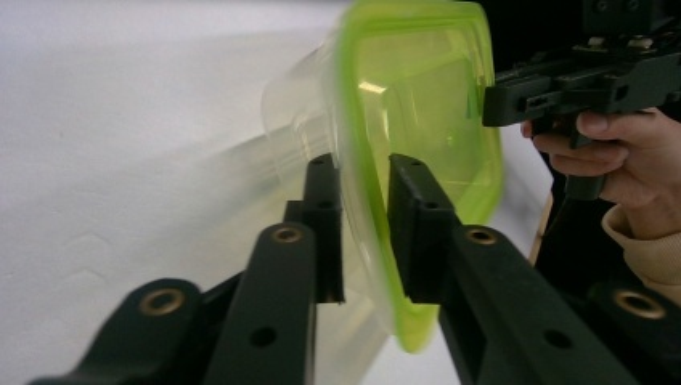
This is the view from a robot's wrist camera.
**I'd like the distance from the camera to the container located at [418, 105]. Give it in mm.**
167

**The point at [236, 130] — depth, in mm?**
159

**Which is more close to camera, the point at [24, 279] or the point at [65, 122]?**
point at [24, 279]

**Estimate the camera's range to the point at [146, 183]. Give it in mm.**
123

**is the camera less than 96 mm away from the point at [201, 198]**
No

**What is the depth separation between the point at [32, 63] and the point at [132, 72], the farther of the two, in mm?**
22

